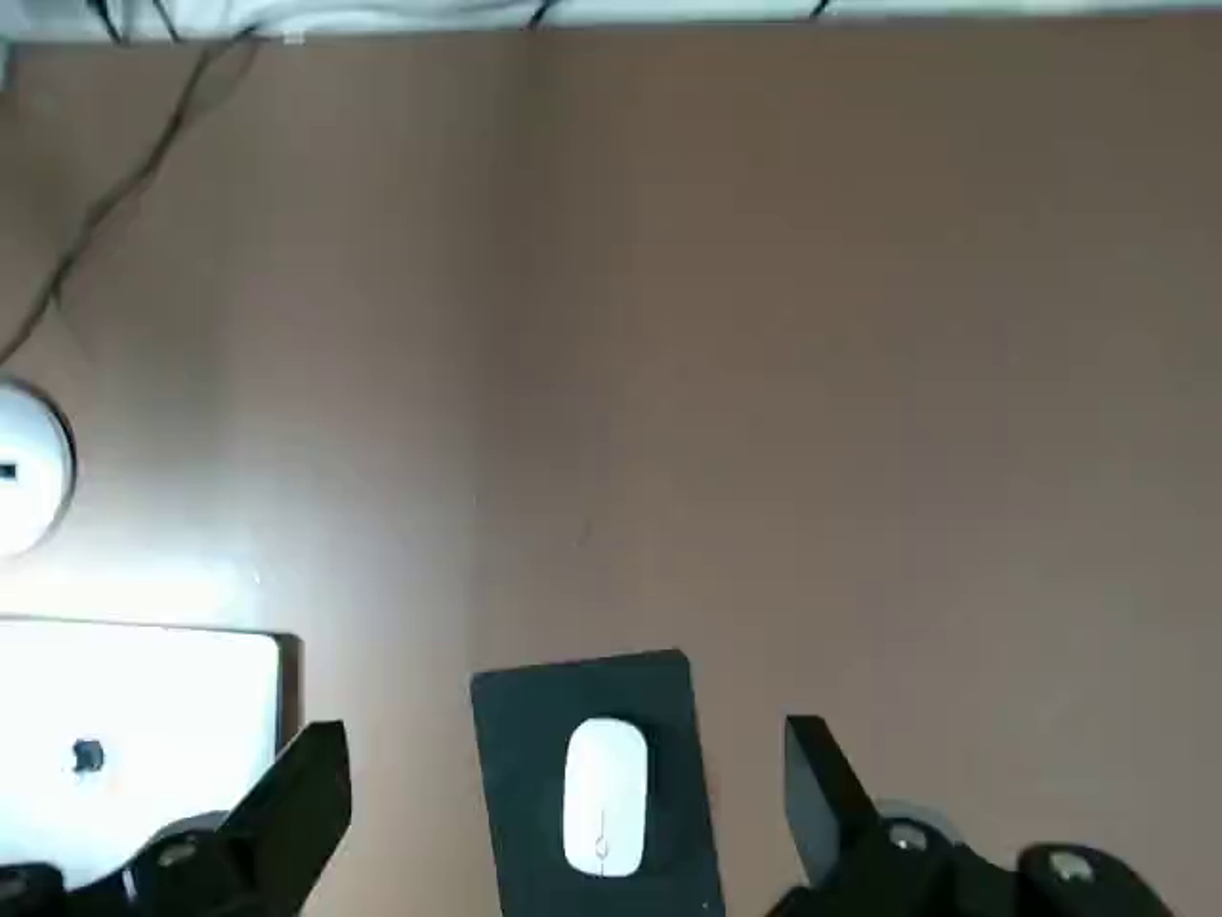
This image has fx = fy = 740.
* **width of the mouse at pixel <606, 793> in scene:** 58 millimetres.
* **object length the mouse at pixel <606, 793>:** 113 millimetres.
